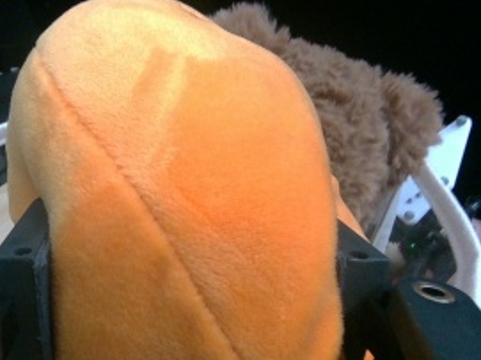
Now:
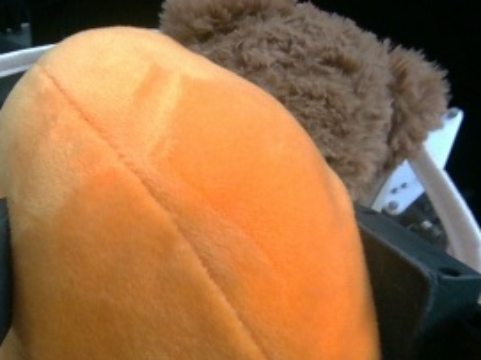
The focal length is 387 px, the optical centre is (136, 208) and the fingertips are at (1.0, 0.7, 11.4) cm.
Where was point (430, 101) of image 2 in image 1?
[425, 120]
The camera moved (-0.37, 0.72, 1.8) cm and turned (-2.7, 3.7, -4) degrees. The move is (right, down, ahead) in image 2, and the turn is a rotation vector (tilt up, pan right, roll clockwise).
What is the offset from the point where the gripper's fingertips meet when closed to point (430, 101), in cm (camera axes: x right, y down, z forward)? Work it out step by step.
In image 1: (425, 120)
Lens distortion: small
Without the rotation = (425, 120) rotated by (2.7, -3.7, 4) degrees = (396, 124)
Disparity in x = 396 − 430 = -34 px
Pixels from centre = 396 − 136 = 260 px
Depth = (focal length × move right − pixels from centre × move ahead) / disparity = (387 × (-0.37) − 260 × 1.8) / (-34) = (-143.19 − 468) / (-34) = -611.19 / (-34) = 18.0 cm
Right of the camera = (x − centre x) × depth / focal length = (430 − 136) × 18.0 / 387 = 13.7 cm
Down from the camera = (y − centre y) × depth / focal length = (101 − 208) × 18.0 / 387 = -5.0 cm
From the fingertips = (right, down, depth) − fingertips = (13.7, -5.0, 18.0) − (1.0, 0.7, 11.4) = (12.7, -5.7, 6.6) cm
Between the fingers? no
